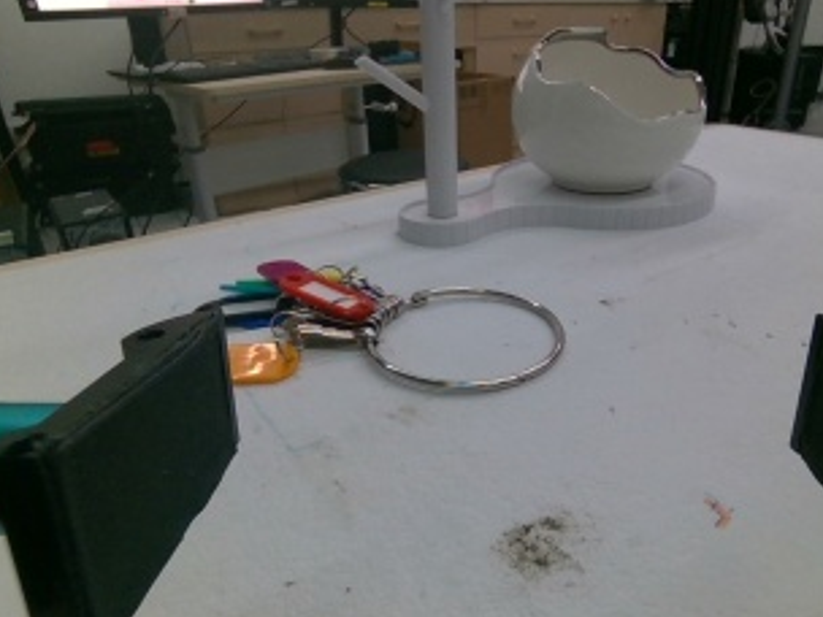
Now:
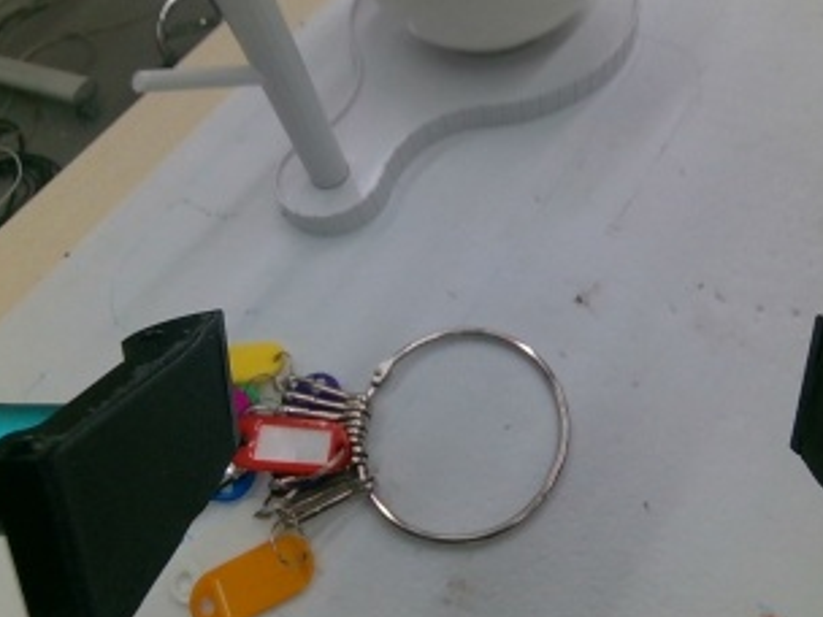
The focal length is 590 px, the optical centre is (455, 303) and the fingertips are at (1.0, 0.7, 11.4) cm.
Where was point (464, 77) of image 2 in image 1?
[565, 198]
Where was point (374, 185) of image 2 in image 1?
[471, 218]
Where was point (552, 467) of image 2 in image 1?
[533, 371]
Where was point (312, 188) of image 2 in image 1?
[425, 215]
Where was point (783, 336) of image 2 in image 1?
[787, 352]
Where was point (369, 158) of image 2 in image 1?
[475, 210]
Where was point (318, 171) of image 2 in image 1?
[435, 200]
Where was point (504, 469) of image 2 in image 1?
[490, 362]
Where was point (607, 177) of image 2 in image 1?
[656, 259]
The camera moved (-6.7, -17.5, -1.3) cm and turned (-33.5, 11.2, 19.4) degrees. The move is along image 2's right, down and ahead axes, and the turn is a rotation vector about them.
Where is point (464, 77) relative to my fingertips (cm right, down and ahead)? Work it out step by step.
In image 1: (565, 198)
Lens distortion: small
With the camera's turn undone = (565, 198) rotated by (33.5, -11.2, -19.4) degrees = (336, -272)
Parallax in y = -272 - 77 = -349 px
Pixels from centre = -272 - 303 = -575 px
Depth = (focal length × move down - pixels from centre × move ahead) / parallax = (590 × (-17.5) - (-575) × (-1.3)) / (-349) = (-10325 - 747.5) / (-349) = -11072.5 / (-349) = 31.7 cm
Right of the camera = (x - centre x) × depth / focal length = (464 - 455) × 31.7 / 590 = 0.5 cm
Down from the camera = (y - centre y) × depth / focal length = (77 - 303) × 31.7 / 590 = -12.1 cm
Offset = (right, down, depth) - fingertips = (0.5, -12.1, 31.7) - (1.0, 0.7, 11.4) = (-0.5, -12.8, 20.3) cm
Is that point where the fingertips would close? no
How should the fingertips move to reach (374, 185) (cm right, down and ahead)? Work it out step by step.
In image 1: (471, 218)
Lens distortion: small
With the camera's turn undone = (471, 218) rotated by (33.5, -11.2, -19.4) degrees = (226, -199)
Parallax in y = -199 - 185 = -384 px
Pixels from centre = -199 - 303 = -502 px
Depth = (focal length × move down - pixels from centre × move ahead) / parallax = (590 × (-17.5) - (-502) × (-1.3)) / (-384) = (-10325 - 652.6) / (-384) = -10977.6 / (-384) = 28.6 cm
Right of the camera = (x - centre x) × depth / focal length = (374 - 455) × 28.6 / 590 = -3.9 cm
Down from the camera = (y - centre y) × depth / focal length = (185 - 303) × 28.6 / 590 = -5.7 cm
Offset = (right, down, depth) - fingertips = (-3.9, -5.7, 28.6) - (1.0, 0.7, 11.4) = (-4.9, -6.4, 17.2) cm
Is that point where the fingertips would close? no
